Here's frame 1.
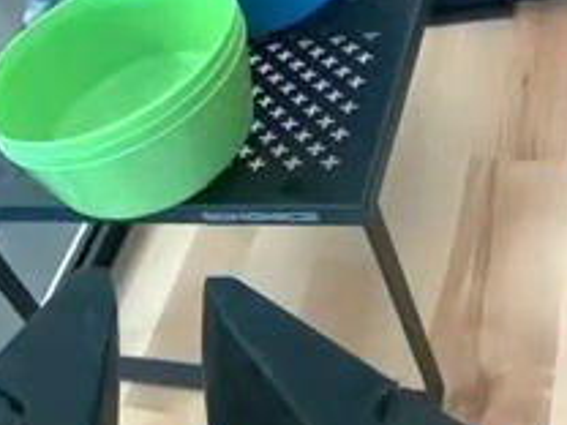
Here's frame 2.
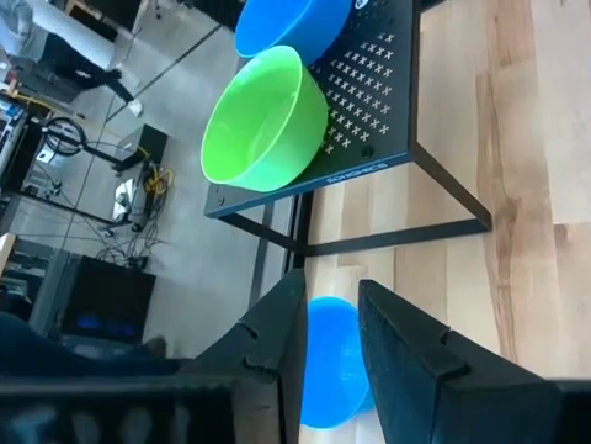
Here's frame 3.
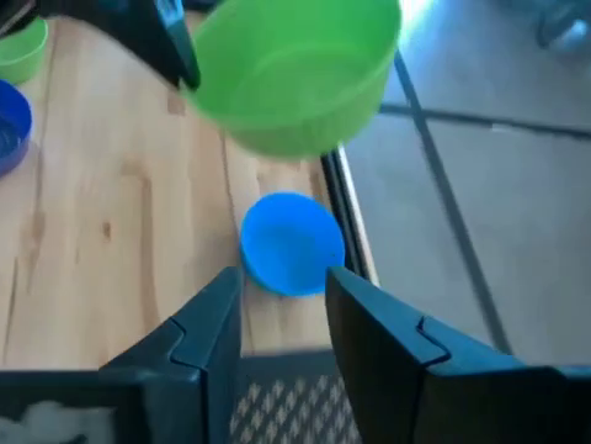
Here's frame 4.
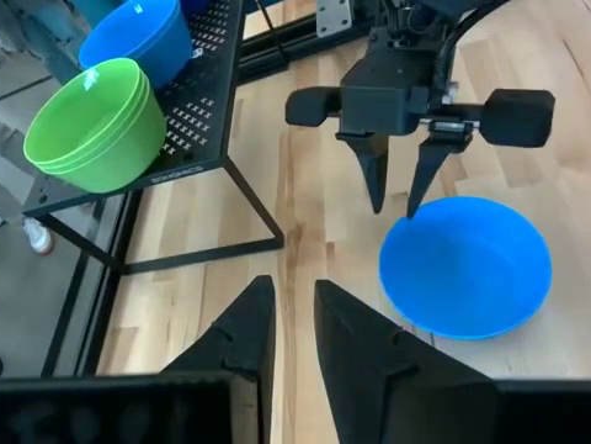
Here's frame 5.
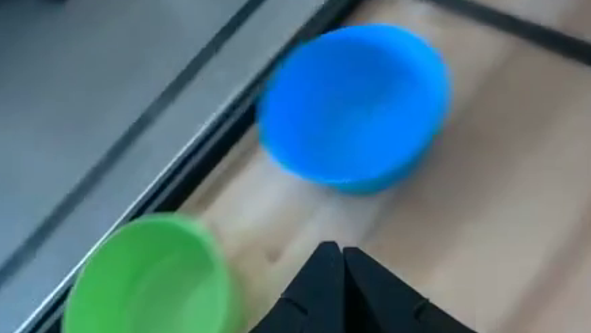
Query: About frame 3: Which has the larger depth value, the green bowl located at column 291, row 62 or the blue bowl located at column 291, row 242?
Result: The blue bowl
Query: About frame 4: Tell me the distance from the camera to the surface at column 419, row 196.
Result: 328 mm
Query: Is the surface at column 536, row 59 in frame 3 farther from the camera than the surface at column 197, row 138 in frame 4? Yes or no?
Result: Yes
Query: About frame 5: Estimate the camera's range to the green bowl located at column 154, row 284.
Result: 322 mm
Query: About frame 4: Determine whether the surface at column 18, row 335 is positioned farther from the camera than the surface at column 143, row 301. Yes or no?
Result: Yes
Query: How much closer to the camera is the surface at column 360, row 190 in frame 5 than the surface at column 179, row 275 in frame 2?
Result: 2156 mm
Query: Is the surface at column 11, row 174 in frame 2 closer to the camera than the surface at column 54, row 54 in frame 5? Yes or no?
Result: No
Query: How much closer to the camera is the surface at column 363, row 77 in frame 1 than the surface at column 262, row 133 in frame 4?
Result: 148 mm
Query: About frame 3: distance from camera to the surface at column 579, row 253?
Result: 2040 mm
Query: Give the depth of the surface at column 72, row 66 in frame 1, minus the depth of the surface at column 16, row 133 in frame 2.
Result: -2087 mm
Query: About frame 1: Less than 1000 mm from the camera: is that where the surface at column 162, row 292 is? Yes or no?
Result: Yes
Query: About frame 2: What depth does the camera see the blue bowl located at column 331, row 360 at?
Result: 417 mm
